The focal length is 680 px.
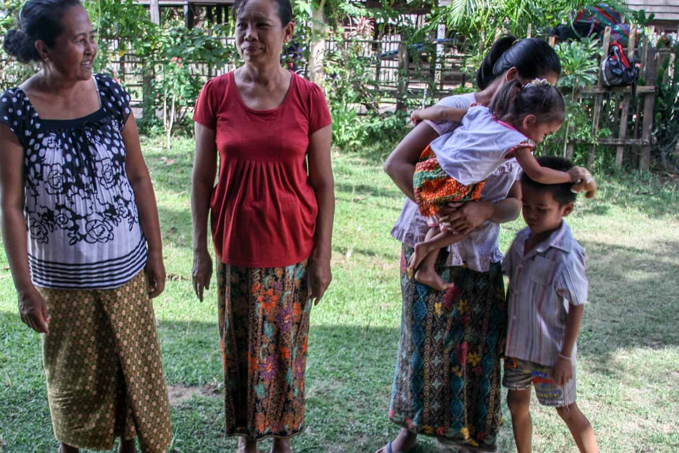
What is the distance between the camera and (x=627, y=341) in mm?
4225

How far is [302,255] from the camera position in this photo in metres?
2.61

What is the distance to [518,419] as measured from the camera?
107 inches

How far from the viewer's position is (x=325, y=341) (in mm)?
4140

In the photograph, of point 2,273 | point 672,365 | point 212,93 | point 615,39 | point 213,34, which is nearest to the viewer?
point 212,93

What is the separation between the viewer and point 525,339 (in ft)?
8.37

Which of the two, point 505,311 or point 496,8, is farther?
point 496,8

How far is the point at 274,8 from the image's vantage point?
243cm

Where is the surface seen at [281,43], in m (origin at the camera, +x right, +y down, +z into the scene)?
(-0.21, -0.67, 2.50)

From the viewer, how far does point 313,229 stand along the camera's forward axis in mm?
2661

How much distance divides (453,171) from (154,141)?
845cm

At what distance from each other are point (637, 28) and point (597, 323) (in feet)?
20.5

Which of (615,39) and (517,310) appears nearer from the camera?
(517,310)

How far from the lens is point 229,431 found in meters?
2.74

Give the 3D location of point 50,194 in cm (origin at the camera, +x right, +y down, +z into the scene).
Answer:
(-98, -11, 227)

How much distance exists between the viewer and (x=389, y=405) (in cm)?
341

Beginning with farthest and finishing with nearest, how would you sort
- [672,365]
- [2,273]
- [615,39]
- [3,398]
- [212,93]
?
[615,39] > [2,273] > [672,365] > [3,398] > [212,93]

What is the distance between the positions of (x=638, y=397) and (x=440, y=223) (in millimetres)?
1853

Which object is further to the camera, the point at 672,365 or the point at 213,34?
the point at 213,34

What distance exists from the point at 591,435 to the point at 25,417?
2.51 meters

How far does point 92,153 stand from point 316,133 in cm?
81

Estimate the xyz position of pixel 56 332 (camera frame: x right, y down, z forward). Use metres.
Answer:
(-1.02, 0.38, 2.41)

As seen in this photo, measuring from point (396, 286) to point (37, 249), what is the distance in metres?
3.10
